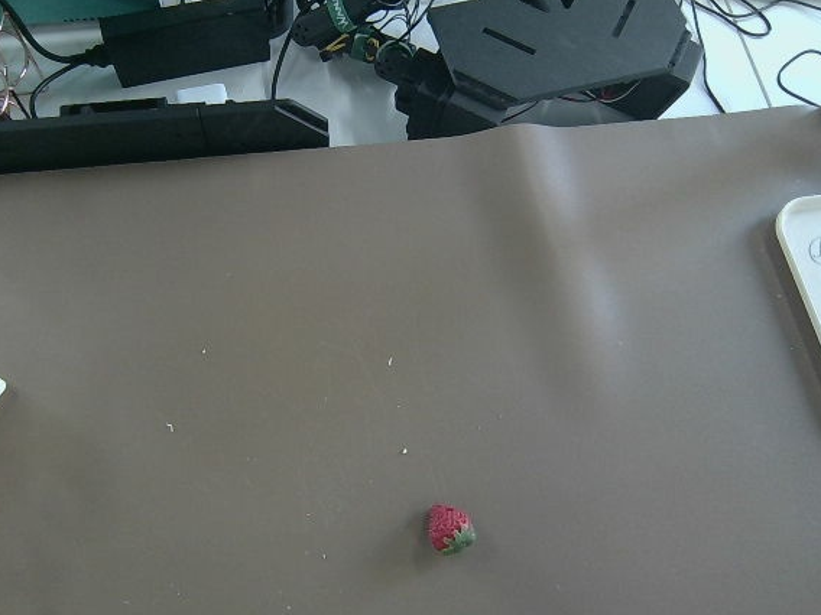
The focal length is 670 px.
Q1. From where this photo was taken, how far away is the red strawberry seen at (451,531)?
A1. Approximately 0.467 m.

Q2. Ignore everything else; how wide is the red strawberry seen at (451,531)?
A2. Approximately 0.031 m.

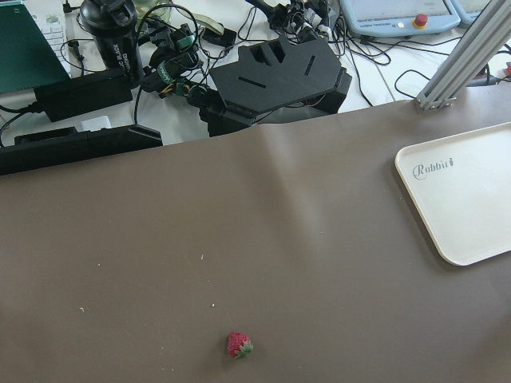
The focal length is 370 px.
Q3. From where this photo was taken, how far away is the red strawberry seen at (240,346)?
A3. Approximately 0.481 m.

